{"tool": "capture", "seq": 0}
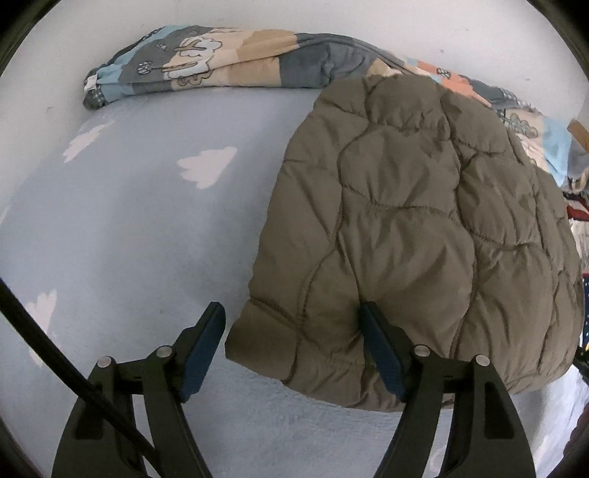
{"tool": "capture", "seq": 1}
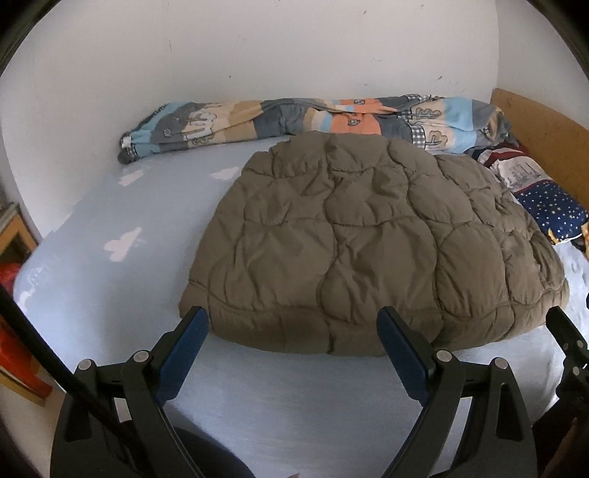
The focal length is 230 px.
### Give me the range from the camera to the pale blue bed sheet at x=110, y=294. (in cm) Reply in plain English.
About 25.9 cm from the camera.

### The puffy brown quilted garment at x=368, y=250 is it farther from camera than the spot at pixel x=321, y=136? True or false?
False

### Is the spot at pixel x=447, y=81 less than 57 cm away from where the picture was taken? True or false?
False

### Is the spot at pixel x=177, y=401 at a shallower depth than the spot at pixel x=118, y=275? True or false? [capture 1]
True

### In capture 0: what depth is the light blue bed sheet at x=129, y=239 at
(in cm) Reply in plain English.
I'd say 18.7 cm.

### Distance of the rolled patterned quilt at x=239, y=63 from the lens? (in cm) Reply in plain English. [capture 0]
Somewhere near 34.9 cm.

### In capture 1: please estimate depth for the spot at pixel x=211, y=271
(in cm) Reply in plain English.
Depth: 19.0 cm.

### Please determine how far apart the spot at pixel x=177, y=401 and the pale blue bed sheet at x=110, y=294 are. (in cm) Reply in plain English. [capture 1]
They're about 20.7 cm apart.

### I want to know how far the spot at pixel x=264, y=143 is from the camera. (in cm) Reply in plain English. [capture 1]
71.6 cm, roughly.

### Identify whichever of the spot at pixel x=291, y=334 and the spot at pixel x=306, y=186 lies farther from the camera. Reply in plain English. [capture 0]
The spot at pixel x=306, y=186 is the more distant one.

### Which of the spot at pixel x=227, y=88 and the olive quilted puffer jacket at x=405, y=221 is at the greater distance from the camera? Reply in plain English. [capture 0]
The spot at pixel x=227, y=88 is the farther one.

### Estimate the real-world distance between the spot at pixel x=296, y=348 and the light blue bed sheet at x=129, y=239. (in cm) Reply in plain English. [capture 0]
It comes to 19.5 cm.

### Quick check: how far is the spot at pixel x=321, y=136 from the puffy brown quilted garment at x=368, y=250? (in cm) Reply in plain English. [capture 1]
It comes to 20.3 cm.

